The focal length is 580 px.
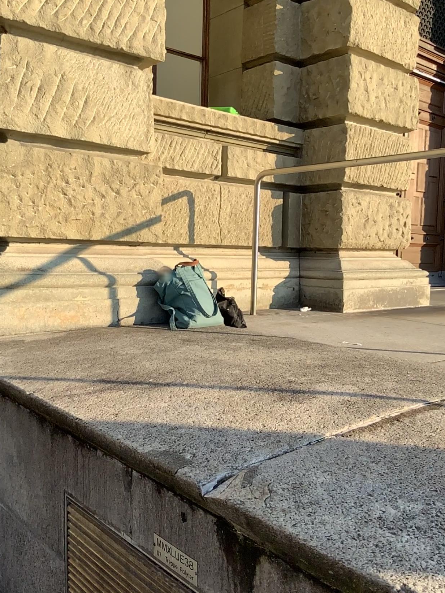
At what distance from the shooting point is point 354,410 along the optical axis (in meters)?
1.55

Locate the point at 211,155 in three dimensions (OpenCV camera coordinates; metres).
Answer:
(-0.08, -1.02, 4.15)

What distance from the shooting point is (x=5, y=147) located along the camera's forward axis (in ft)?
8.89

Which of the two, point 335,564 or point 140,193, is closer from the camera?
point 335,564

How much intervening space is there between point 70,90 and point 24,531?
2.08 metres

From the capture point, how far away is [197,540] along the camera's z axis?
1.34 meters

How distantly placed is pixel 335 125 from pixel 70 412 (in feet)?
12.0

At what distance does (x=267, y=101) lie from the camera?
4.69m

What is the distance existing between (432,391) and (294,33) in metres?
3.70

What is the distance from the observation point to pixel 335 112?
4.53m

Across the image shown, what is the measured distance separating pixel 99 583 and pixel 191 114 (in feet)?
10.2

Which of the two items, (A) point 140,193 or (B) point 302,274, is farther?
(B) point 302,274

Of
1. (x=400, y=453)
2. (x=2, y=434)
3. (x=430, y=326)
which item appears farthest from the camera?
(x=430, y=326)

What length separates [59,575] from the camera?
6.50 feet

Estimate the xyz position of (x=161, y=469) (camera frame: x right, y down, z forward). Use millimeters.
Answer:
(-129, 371, 1237)

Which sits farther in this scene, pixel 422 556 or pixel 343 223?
pixel 343 223

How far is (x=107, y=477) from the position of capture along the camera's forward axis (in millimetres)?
1645

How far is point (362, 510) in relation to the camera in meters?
0.99

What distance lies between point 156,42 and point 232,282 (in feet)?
5.74

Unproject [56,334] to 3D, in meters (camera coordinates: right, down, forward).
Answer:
(-0.78, 0.18, 2.69)

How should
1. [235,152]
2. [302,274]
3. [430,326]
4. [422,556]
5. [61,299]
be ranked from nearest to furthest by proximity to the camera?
1. [422,556]
2. [61,299]
3. [430,326]
4. [235,152]
5. [302,274]

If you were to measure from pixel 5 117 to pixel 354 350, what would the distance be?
6.34 ft

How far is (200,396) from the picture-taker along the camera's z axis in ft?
5.49
